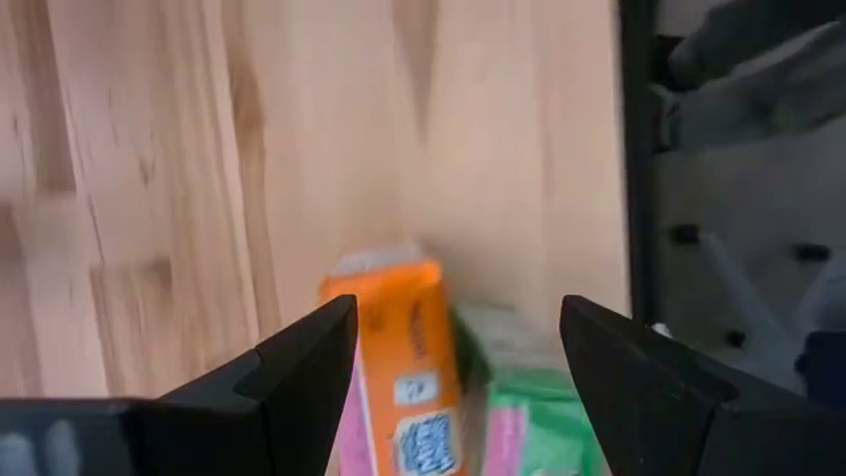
Query: Operator here: in the gripper camera, should I jog up or down to aim at the orange box at x=403, y=397?
Result: Down.
Query: The orange box at x=403, y=397 is how far from the camera? [centimetres]
Result: ~14.9 cm.
Query: hmm, the orange box at x=403, y=397... left of my hand or right?
Result: Left.
